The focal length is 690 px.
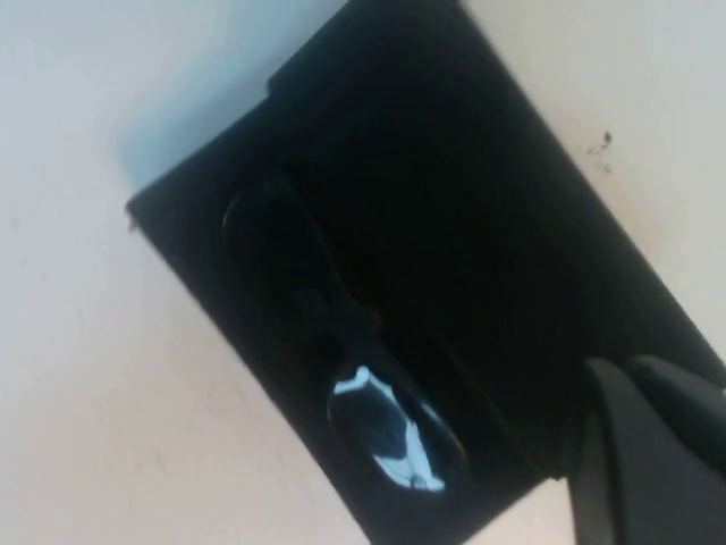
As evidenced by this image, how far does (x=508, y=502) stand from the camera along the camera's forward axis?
24.6 centimetres

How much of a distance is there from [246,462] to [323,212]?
0.11 meters

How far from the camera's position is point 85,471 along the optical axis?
27.9 cm

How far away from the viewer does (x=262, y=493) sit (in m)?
0.28

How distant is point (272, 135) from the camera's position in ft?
0.82

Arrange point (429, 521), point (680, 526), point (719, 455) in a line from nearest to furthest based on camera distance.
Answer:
point (680, 526)
point (719, 455)
point (429, 521)

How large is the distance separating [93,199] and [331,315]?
0.376 feet

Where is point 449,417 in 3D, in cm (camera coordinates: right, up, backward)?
(3.2, -4.7, -24.7)

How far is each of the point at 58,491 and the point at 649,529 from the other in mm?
264

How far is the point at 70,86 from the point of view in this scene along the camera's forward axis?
288mm

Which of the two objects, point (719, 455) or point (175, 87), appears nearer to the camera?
point (719, 455)

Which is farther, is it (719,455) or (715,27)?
(715,27)

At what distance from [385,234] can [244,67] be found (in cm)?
9.7

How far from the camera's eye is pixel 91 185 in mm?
284

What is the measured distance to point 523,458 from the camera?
246 millimetres

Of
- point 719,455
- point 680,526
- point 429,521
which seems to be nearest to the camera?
point 680,526

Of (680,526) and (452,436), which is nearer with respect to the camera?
(680,526)

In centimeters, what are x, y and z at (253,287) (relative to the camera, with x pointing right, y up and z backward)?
(-3.9, 0.0, -25.1)

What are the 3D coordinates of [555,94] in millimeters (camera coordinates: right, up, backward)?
(79, 78, -282)

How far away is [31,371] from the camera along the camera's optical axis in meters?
0.28

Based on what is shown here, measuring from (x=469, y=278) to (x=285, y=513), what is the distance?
12.0 centimetres

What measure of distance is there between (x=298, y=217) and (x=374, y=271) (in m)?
0.03

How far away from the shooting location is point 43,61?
0.29m
